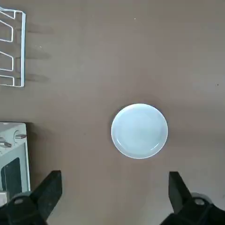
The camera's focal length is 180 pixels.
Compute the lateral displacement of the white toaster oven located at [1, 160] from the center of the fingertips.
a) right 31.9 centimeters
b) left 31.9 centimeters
b) left 31.9 centimeters

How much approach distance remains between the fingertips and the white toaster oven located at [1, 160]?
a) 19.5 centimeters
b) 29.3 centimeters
b) 29.3 centimeters

